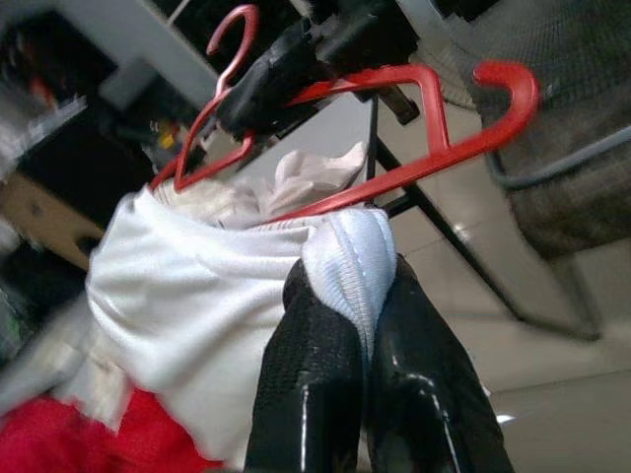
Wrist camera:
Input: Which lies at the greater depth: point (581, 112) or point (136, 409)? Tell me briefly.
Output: Looks like point (581, 112).
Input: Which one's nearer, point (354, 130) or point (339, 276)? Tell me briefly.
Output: Point (339, 276) is closer to the camera.
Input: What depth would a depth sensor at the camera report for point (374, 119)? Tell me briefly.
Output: Somewhere near 58.0 cm.
